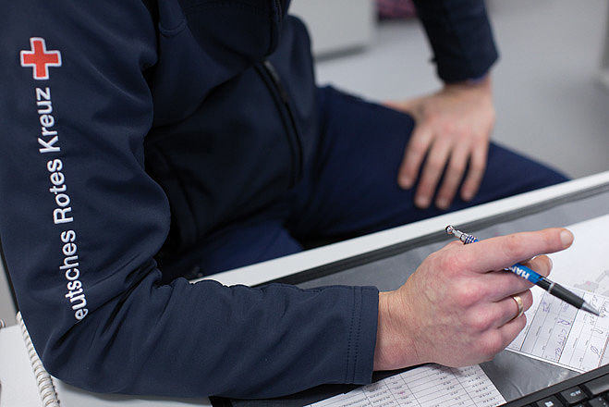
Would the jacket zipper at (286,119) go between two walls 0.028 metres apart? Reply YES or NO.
YES

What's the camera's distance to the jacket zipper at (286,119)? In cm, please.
In camera coordinates, the jacket zipper at (286,119) has a depth of 105.4 centimetres.

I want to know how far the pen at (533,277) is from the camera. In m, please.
Measured from the camera, the pen at (533,277) is 0.740 metres away.

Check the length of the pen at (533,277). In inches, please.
The overall length of the pen at (533,277) works out to 5.8 inches.

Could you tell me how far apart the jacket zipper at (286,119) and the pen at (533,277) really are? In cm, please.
A straight line from the jacket zipper at (286,119) to the pen at (533,277) would be 41.0 centimetres long.

